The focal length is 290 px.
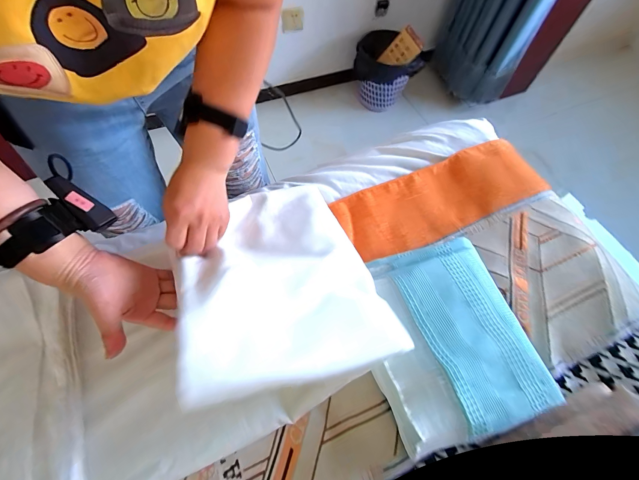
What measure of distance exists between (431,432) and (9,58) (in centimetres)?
46.2

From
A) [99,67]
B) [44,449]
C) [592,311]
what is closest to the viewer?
[99,67]

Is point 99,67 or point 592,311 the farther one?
point 592,311

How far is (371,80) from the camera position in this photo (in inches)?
51.42

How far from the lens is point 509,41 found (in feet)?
3.832

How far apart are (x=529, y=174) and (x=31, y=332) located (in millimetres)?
785

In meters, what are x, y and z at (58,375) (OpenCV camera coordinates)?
(-0.308, 0.160, 0.345)

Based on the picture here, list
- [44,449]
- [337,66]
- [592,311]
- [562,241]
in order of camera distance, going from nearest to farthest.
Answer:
[44,449] → [592,311] → [562,241] → [337,66]

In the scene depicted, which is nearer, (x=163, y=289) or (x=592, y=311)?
(x=163, y=289)

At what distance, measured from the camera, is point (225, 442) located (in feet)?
1.083

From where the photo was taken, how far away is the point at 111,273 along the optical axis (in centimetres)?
33.1

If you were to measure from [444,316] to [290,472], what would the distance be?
257mm

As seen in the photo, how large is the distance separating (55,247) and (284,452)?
33.8 centimetres

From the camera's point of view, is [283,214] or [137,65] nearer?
[137,65]

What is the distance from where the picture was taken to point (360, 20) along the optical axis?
1336 mm

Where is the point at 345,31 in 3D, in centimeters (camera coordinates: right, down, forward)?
(12.0, -97.3, 136.1)

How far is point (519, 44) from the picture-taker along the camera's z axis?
3.906 feet

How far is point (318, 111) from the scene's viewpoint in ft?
4.717

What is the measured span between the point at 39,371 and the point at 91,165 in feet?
0.965

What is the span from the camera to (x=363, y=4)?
4.283ft

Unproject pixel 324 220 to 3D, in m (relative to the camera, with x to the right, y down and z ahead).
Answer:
(0.007, -0.028, 0.420)

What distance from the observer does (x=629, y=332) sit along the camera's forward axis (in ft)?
1.323
